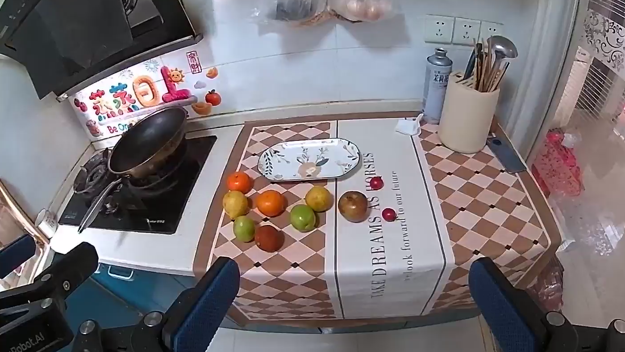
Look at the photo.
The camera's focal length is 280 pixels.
Operator: How long is the plate physically, in m? Roughly is fine. Just the number.
Robot: 0.28
Operator: open gripper how much for the brown fruit at pixel 352,204, in m? Roughly is fine. Just the number.
Robot: 0.06
Operator: If you measured straight from the black wok at pixel 148,143 to the plate at pixel 319,157 with a ruler, what would you get, in m? Roughly is fine. Just the number.
Robot: 0.61
